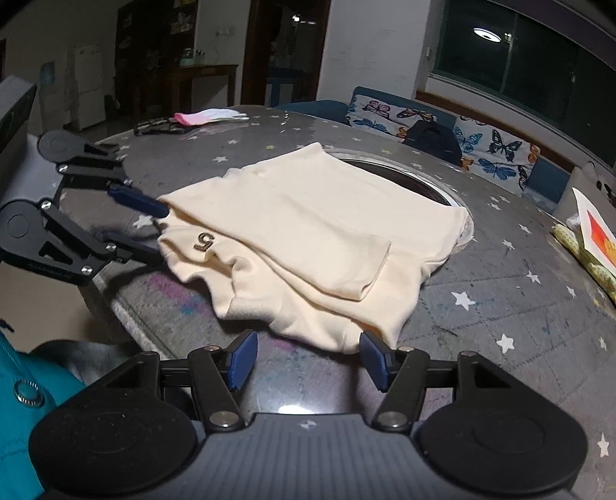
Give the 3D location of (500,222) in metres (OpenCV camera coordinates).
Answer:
(0.318, -0.072, 0.391)

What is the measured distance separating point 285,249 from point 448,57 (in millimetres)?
2839

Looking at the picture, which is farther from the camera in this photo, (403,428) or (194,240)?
(194,240)

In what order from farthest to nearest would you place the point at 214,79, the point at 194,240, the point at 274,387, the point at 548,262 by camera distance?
the point at 214,79 > the point at 548,262 > the point at 194,240 > the point at 274,387

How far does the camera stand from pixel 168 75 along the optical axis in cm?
190.8

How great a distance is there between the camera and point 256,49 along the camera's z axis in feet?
7.151

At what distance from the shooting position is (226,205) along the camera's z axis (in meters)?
0.269

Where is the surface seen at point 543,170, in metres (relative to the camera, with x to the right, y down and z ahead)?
(1.548, -0.631, 1.318)

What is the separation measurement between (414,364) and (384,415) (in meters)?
0.032

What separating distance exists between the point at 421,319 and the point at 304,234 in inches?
4.86

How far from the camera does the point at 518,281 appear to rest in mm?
272

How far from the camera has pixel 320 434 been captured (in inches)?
2.07

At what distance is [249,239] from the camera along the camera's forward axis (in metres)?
0.233

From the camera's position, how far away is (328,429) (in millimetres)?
54

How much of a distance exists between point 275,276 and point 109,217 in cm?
21.9

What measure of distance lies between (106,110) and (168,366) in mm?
4843

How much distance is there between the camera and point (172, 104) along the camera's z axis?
1.998 meters

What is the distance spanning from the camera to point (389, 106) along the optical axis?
168.4cm

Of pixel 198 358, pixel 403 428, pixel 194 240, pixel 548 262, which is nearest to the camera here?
pixel 403 428

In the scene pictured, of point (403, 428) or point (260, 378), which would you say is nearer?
point (403, 428)

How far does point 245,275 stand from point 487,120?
240.3 centimetres

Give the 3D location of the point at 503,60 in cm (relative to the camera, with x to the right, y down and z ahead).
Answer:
(175.5, -184.9, 158.6)

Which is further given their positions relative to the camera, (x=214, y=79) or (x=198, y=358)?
(x=214, y=79)
